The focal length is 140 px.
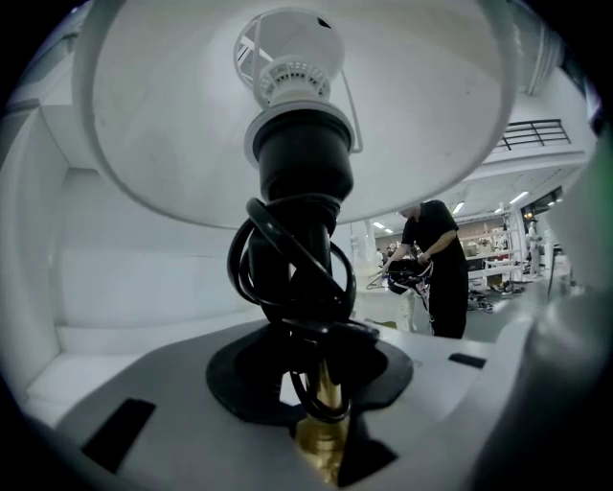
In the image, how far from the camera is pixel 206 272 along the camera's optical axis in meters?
0.40

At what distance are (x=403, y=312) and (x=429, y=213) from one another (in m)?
0.82

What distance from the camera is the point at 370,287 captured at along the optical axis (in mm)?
1039

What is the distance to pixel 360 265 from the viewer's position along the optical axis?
1.31m

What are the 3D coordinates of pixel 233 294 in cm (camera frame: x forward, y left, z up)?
(45.1, 25.3, -16.9)

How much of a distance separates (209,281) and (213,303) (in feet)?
0.23

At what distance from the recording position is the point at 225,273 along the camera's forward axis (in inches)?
17.49

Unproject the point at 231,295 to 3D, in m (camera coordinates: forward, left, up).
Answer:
(0.445, 0.257, -0.171)

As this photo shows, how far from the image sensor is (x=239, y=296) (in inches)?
18.41

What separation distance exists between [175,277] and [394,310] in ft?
3.86

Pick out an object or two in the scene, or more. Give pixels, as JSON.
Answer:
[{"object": "black cord", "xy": [308, 264]}]

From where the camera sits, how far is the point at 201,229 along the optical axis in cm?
40.5

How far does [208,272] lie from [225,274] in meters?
0.06

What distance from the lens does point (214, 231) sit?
0.44 meters

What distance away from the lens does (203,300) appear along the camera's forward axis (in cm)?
37.4
